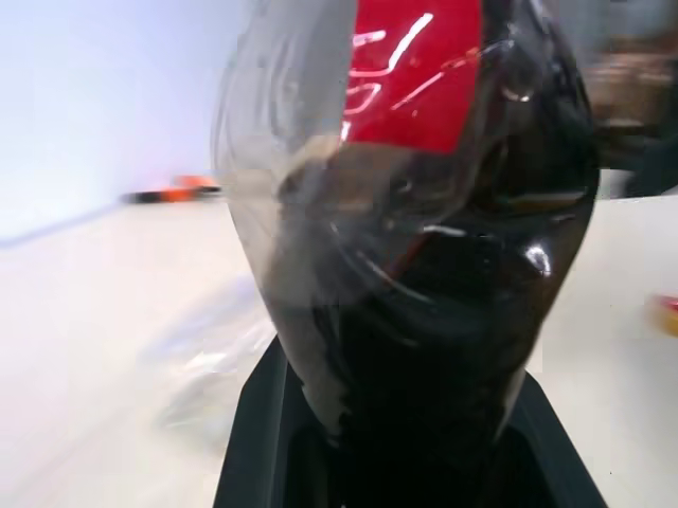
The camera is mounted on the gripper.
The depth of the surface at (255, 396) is 3 in.
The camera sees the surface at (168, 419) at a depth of 9 in.
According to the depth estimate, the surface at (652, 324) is 11 in from the camera.
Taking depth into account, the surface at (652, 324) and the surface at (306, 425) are 12 in apart.
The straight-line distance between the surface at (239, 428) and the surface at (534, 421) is 2 in.
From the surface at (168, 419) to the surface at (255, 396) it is 8 in.
